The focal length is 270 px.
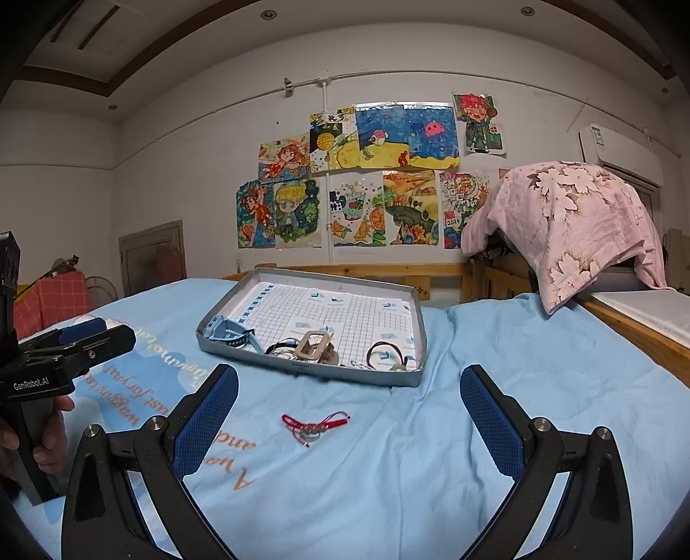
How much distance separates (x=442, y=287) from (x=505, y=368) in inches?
37.83

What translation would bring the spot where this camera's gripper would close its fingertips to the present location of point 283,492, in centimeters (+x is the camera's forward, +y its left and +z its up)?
(3.0, 5.1, -12.1)

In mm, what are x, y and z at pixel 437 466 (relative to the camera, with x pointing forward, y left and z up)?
(174, -74, -144)

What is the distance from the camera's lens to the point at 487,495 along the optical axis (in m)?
0.127

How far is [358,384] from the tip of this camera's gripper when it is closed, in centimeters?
23.0

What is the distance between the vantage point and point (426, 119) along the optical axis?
1.076 meters

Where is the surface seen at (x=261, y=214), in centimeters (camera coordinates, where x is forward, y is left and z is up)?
(134.3, 46.0, 41.4)

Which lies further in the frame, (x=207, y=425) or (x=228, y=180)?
(x=228, y=180)

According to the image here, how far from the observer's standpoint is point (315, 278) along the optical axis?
0.565 m

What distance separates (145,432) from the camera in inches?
2.13

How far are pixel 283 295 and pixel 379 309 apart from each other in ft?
0.637

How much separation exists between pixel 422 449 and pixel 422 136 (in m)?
1.303

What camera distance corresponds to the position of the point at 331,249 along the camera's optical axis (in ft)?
4.286

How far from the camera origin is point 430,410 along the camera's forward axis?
0.251 m

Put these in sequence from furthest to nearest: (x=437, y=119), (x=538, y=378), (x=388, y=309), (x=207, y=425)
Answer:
(x=437, y=119) → (x=388, y=309) → (x=538, y=378) → (x=207, y=425)

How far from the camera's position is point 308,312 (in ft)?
1.582

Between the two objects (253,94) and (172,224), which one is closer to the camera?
(253,94)

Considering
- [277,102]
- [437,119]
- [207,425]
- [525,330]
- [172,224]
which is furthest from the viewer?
[172,224]

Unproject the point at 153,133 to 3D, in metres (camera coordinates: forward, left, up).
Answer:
(1.399, 1.533, 1.250)

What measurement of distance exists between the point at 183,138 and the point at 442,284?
189.1 cm

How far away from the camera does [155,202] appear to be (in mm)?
1492

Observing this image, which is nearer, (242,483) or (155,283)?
(242,483)

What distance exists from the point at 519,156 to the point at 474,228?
1.822ft

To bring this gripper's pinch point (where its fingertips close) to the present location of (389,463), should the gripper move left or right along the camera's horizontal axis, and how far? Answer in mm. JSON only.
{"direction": "right", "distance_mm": 35}

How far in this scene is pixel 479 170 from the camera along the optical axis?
3.536 ft

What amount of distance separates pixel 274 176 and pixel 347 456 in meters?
1.377

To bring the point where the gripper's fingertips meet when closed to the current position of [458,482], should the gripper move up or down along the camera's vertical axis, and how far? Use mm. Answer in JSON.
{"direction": "down", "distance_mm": 111}
